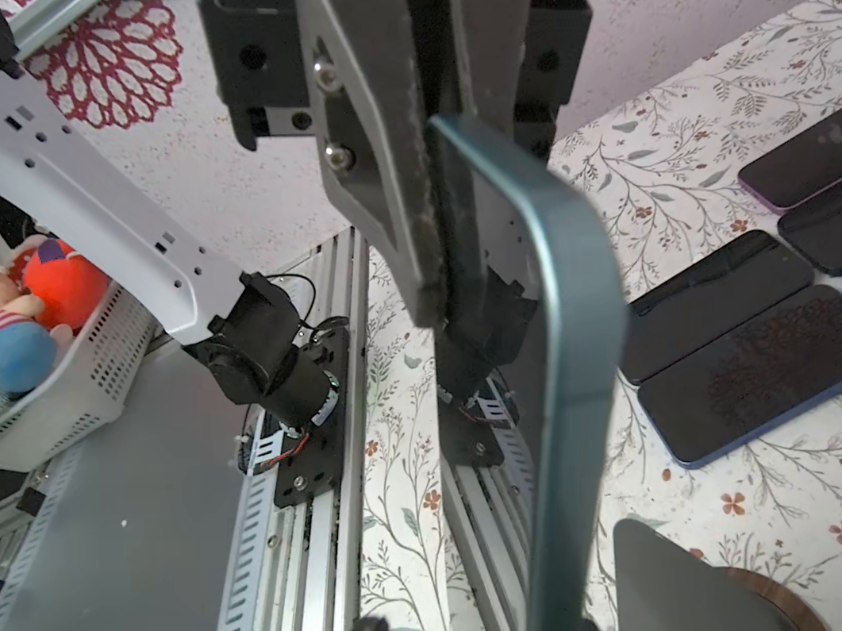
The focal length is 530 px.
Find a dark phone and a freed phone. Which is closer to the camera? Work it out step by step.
Dark phone: at (752, 272), depth ≈ 39.6 cm
Freed phone: at (805, 348), depth ≈ 34.4 cm
Depths: 34.4 < 39.6
Closer to the camera: freed phone
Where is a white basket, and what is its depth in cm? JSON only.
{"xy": [75, 402], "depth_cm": 69.9}
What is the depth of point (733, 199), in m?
0.46
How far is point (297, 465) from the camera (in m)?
0.50
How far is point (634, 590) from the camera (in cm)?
22.3
